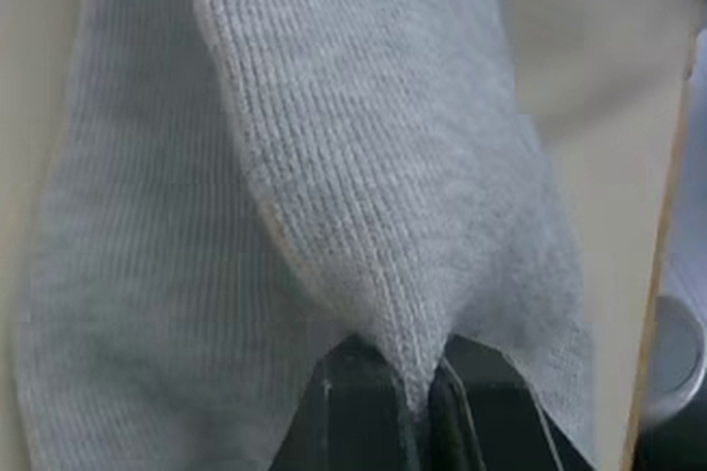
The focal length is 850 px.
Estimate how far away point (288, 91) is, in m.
0.09
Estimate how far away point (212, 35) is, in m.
0.10
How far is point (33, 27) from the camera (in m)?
0.14
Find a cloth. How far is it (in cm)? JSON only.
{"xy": [299, 167], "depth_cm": 8.7}
